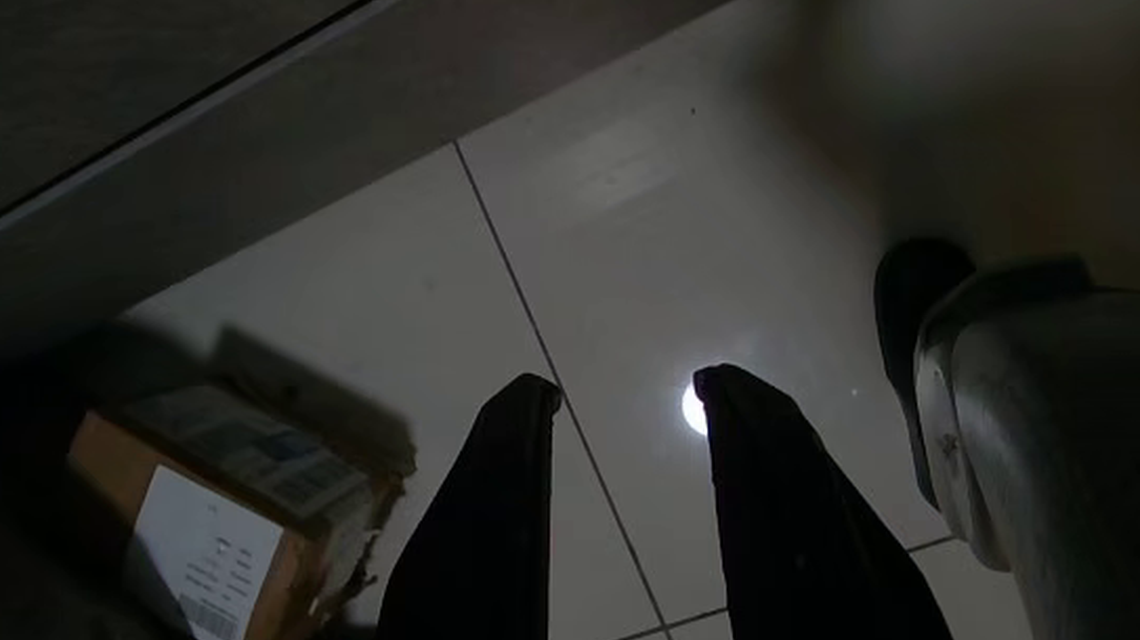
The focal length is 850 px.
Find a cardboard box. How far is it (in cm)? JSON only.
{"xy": [234, 521], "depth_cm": 56.8}
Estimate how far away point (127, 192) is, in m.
0.42
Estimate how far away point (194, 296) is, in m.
0.78
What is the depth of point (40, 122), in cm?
31.3
